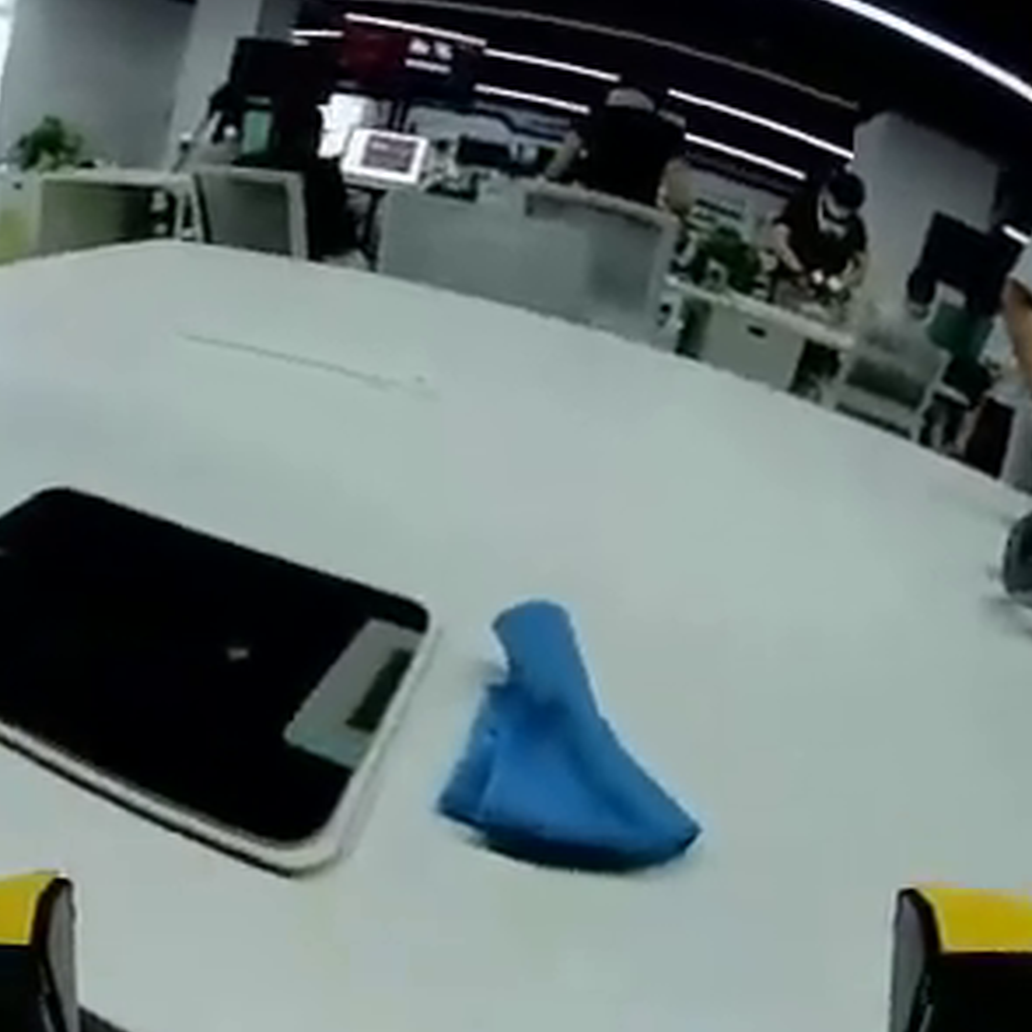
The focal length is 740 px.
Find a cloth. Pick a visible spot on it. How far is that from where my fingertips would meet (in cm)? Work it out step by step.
Where the fingertips would meet: pixel (508, 860), depth ≈ 12.8 cm
Cloth: pixel (554, 757), depth ≈ 24.4 cm
Forward = object depth - fingertip depth = 24.4 - 12.8 = 11.6 cm
Right of the fingertips ≈ 2.5 cm
Down from the fingertips ≈ 1.2 cm
Straight-line distance = √(forward² + right² + down²) = √(11.6² + 2.5² + 1.2²) = 11.9 cm
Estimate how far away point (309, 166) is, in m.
2.09
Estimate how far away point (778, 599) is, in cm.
43.9
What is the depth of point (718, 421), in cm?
81.2
